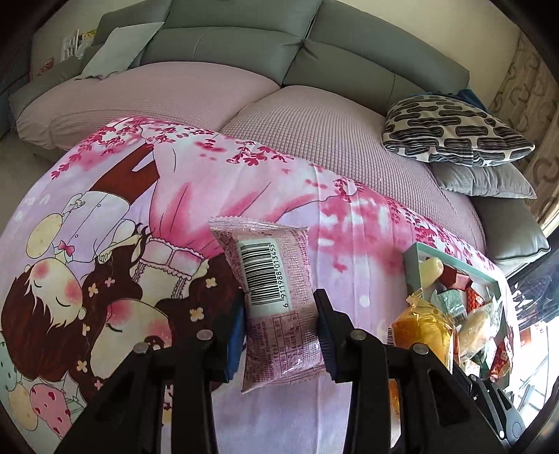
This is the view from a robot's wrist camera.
<question>Out of the spot at 104,267 and the yellow packet at 423,328, which one is the farther away?
(A) the spot at 104,267
(B) the yellow packet at 423,328</question>
<answer>(A) the spot at 104,267</answer>
<question>Estimate depth: the pink snack packet at 275,297.
(A) 100 millimeters
(B) 44 millimeters
(C) 151 millimeters
(D) 66 millimeters</question>
<answer>(A) 100 millimeters</answer>
<question>Tell me how far it is between the spot at 423,149 and the pink snack packet at 275,297.
(A) 351 millimeters
(B) 497 millimeters</question>
<answer>(B) 497 millimeters</answer>
<question>From where this photo was taken, how far away is the spot at 448,290?
(A) 141 millimeters
(B) 216 millimeters
(C) 510 millimeters
(D) 332 millimeters</question>
<answer>(B) 216 millimeters</answer>
<question>Camera-to-cartoon-printed pink sheet at 104,265 range?
(A) 155 millimeters
(B) 87 millimeters
(C) 276 millimeters
(D) 491 millimeters</question>
<answer>(A) 155 millimeters</answer>
<question>I'd like to know the distance between the spot at 202,271 and the yellow packet at 423,328.
(A) 183 millimeters
(B) 308 millimeters</question>
<answer>(A) 183 millimeters</answer>
